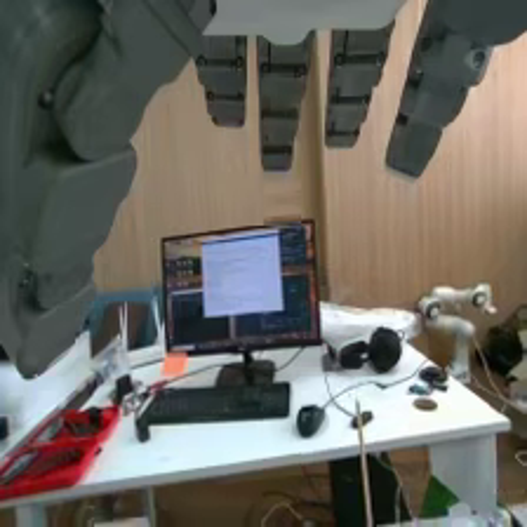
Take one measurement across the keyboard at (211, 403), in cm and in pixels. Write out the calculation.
Actual span ~ 43.1 cm
Opposite edges: (148, 408), (291, 399)
Span in the image = sqrt((291 - 148)**2 + (408 - 399)**2) = 143 px
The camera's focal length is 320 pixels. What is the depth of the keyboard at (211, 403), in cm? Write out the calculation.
Depth = focal length * actual span / span in the image = 320 * 43.1 / 143 = 96.4 cm
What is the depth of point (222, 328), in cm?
110.9
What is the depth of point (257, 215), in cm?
280.1
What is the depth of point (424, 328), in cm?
273.7
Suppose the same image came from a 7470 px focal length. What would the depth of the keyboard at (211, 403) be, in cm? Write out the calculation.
Depth = focal length * actual span / span in the image = 7470 * 43.1 / 143 = 2251.4 cm
